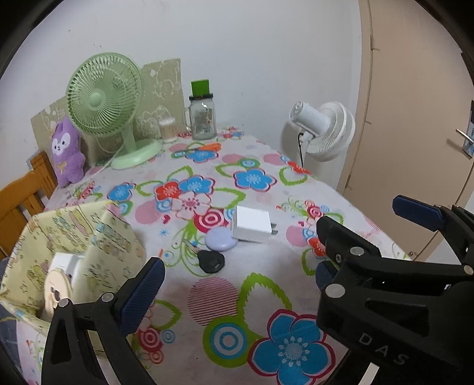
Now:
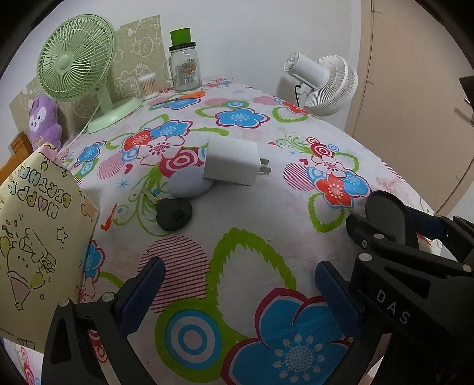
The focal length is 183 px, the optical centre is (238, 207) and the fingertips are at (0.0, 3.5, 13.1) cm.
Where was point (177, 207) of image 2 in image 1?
[214, 257]
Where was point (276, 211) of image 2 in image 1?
[280, 262]
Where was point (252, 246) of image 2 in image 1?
[265, 284]
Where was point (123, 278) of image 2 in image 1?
[175, 304]
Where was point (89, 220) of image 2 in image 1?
[140, 260]
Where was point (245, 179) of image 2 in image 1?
[260, 238]
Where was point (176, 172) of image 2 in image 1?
[210, 230]
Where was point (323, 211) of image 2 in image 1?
[311, 261]
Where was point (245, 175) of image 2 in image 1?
[260, 236]
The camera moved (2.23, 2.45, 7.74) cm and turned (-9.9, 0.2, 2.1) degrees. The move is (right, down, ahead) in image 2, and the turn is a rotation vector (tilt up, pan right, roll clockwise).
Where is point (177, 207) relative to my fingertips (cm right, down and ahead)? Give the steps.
In image 1: (214, 257)
Lens distortion: small
With the camera's turn undone = (214, 257) rotated by (9.9, -0.2, -2.1) degrees = (215, 225)
Disparity in x = 215 - 177 = 38 px
Pixels from centre = 215 - 238 = -23 px
Depth = (focal length · move right - pixels from centre · move ahead) / disparity = (183 · 2.23 - (-23) · 7.74) / 38 = (408.09 - (-178.02)) / 38 = 586.11 / 38 = 15.4 cm
Right of the camera ≈ -5.4 cm
Down from the camera ≈ 0.1 cm
Offset = (right, down, depth) - fingertips = (-5.4, 0.1, 15.4) - (0.0, 3.5, 13.1) = (-5.4, -3.4, 2.3) cm
Is that point where the fingertips would close? no
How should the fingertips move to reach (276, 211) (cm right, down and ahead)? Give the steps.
In image 1: (280, 262)
Lens distortion: too large to triangulate
Depth by eye ≈ 14.4 cm
Right of the camera = (x - centre x) · depth / focal length = (276 - 238) · 14.4 / 183 = 3.0 cm
Down from the camera = (y - centre y) · depth / focal length = (211 - 207) · 14.4 / 183 = 0.3 cm
Offset = (right, down, depth) - fingertips = (3.0, 0.3, 14.4) - (0.0, 3.5, 13.1) = (3.0, -3.2, 1.3) cm
Is that point where the fingertips would close? no
